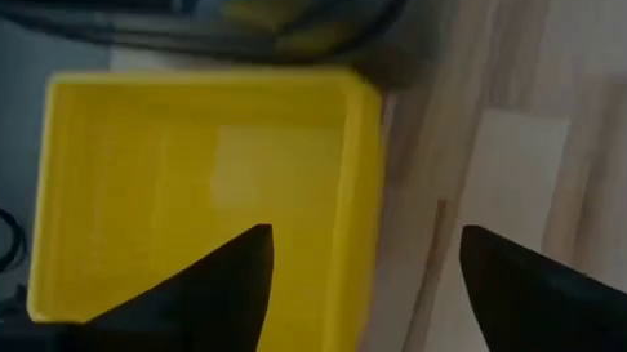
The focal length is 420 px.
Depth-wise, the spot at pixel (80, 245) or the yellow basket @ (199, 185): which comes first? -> The closer one is the spot at pixel (80, 245).
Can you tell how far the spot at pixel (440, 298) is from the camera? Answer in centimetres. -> That's 22.3 centimetres.
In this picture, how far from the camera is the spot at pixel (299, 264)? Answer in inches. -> Depth: 9.1 inches.
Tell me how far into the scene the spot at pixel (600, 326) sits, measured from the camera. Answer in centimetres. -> I'd say 5.8 centimetres.
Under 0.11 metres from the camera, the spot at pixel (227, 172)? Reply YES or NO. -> NO.
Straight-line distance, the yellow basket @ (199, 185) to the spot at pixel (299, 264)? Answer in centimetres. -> Just about 7.6 centimetres.
